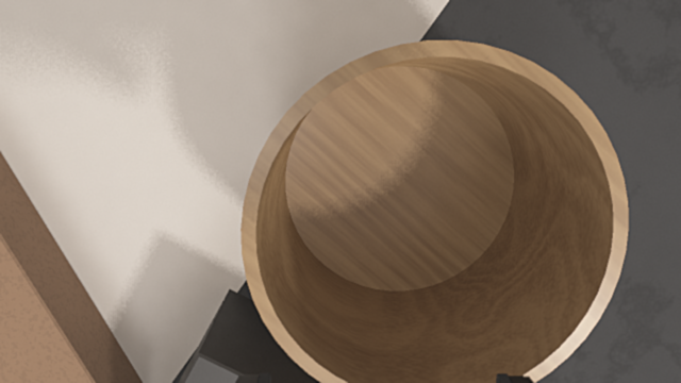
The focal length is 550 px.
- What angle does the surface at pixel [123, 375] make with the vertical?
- 0 degrees
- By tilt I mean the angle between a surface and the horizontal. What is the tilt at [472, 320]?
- 89 degrees
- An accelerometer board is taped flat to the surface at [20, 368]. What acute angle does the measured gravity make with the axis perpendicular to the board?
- 0 degrees
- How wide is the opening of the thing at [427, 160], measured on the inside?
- 4 inches
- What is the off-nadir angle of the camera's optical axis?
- 12 degrees
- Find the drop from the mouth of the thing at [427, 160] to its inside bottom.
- 3 inches
